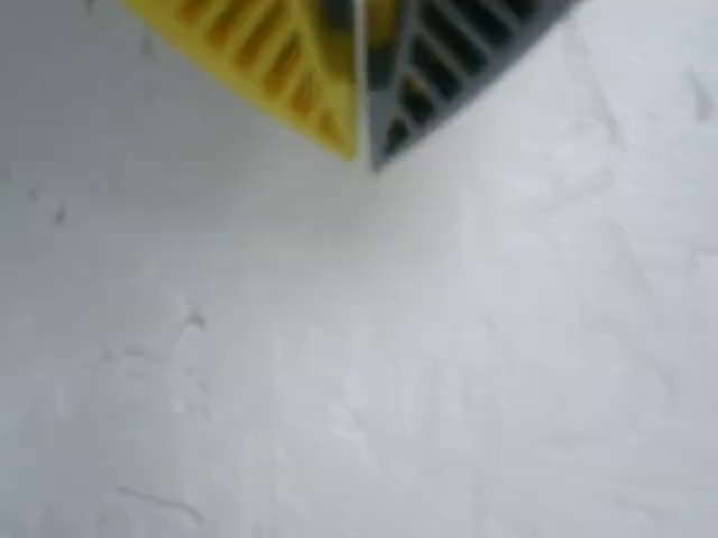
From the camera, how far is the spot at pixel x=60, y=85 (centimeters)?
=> The spot at pixel x=60, y=85 sits 14.4 centimeters from the camera.
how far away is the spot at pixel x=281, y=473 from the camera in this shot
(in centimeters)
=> The spot at pixel x=281, y=473 sits 14.4 centimeters from the camera.
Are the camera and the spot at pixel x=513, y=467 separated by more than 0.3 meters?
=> Nope.
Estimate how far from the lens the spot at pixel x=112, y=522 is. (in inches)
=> Measured from the camera, the spot at pixel x=112, y=522 is 5.6 inches away.
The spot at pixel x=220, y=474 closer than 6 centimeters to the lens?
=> Nope.
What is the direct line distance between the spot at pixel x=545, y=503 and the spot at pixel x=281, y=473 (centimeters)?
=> Measured point to point, the spot at pixel x=545, y=503 and the spot at pixel x=281, y=473 are 7.4 centimeters apart.
